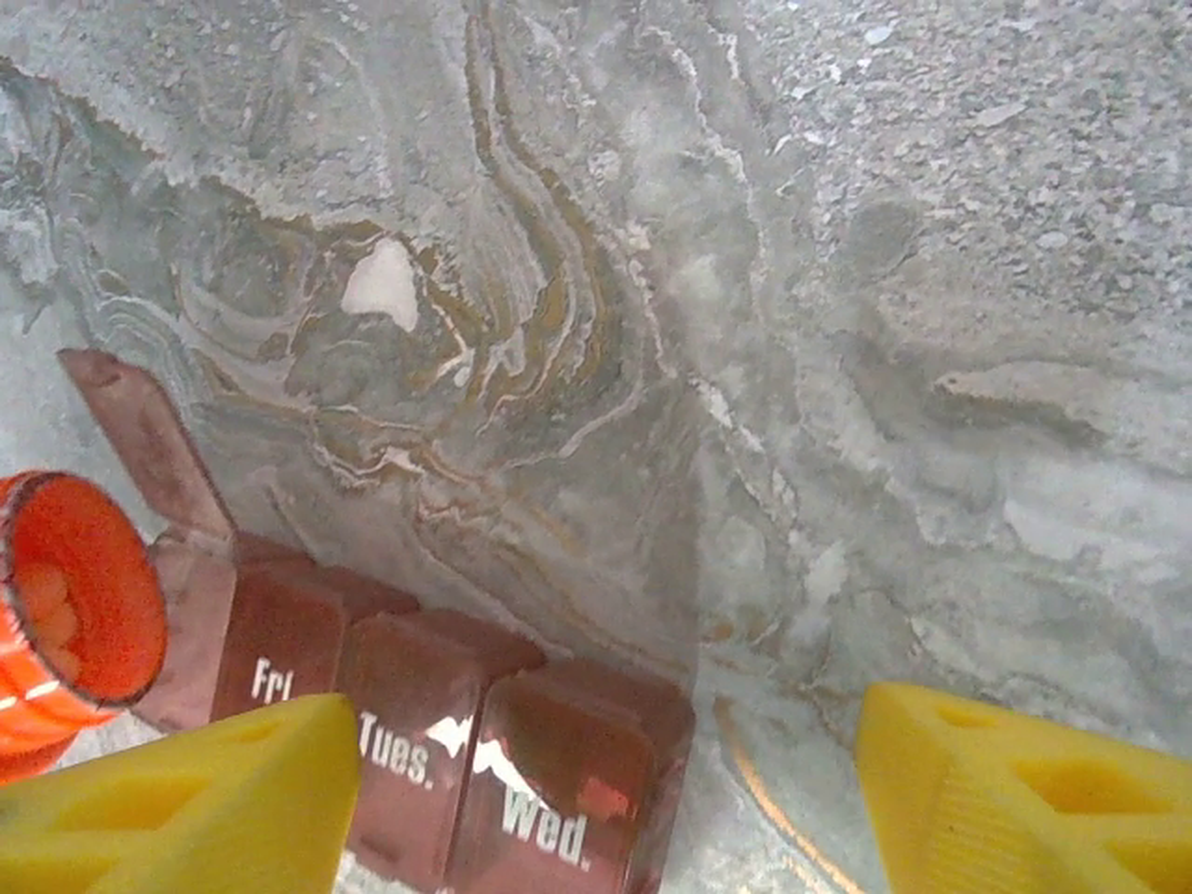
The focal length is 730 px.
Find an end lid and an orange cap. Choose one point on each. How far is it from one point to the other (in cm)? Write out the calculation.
End lid: pixel (176, 464), depth ≈ 13.4 cm
Orange cap: pixel (81, 595), depth ≈ 12.1 cm
Offset across the image ≈ 2.3 cm
Depth offset = 13.4 - 12.1 = 1.3 cm
Total distance = sqrt(offset across the image^2 + depth offset^2) = sqrt(2.3^2 + 1.3^2) = 2.6 cm
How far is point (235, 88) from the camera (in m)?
0.177
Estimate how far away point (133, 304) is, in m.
0.190
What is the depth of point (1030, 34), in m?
0.104
